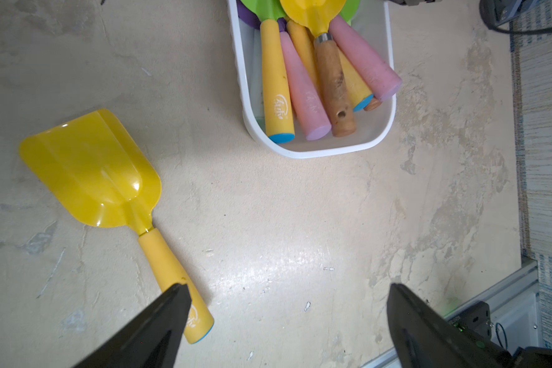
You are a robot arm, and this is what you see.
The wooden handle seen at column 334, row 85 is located 0.159 m from the end effector's fingertips.
